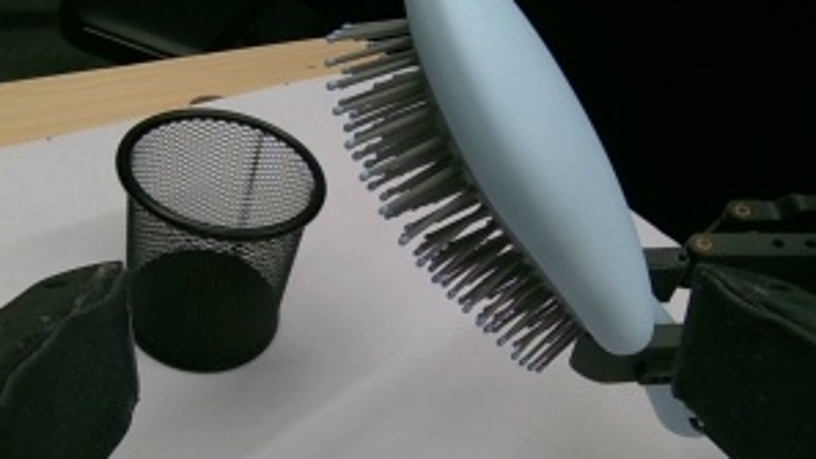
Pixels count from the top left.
> Next: overall length of the cup.
A) 263 millimeters
B) 126 millimeters
C) 60 millimeters
D) 29 millimeters
B
> How far does the brush lie from the point of view of this shot?
A) 62 millimeters
B) 121 millimeters
B
